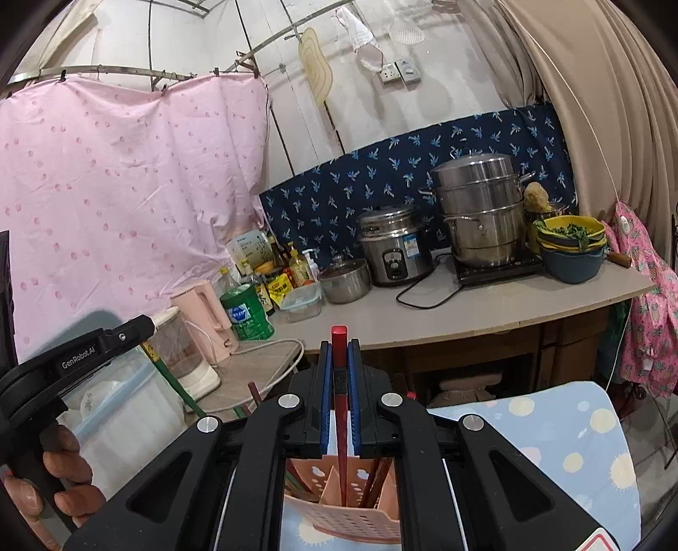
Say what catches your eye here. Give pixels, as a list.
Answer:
- red chopstick (340, 407)

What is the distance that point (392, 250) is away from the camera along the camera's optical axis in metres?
0.85

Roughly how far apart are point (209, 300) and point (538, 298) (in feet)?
2.90

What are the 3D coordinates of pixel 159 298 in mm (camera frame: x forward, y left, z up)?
(695, 579, -44)

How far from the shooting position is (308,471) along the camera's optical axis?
0.864ft

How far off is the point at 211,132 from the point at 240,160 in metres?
0.20

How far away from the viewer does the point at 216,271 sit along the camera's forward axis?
3.222 ft

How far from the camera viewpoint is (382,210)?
2.899 ft

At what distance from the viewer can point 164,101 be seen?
28.05 inches

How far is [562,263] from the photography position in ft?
1.67

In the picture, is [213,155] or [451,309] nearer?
[451,309]

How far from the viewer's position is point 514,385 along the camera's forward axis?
851 mm

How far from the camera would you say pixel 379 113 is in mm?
1000

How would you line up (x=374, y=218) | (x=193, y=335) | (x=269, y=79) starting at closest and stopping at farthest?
(x=193, y=335) → (x=374, y=218) → (x=269, y=79)

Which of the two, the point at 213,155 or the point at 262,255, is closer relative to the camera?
the point at 213,155

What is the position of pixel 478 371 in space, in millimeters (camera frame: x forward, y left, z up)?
(962, -583, -367)

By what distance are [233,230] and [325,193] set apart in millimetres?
452

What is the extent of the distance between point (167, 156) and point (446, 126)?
3.585ft
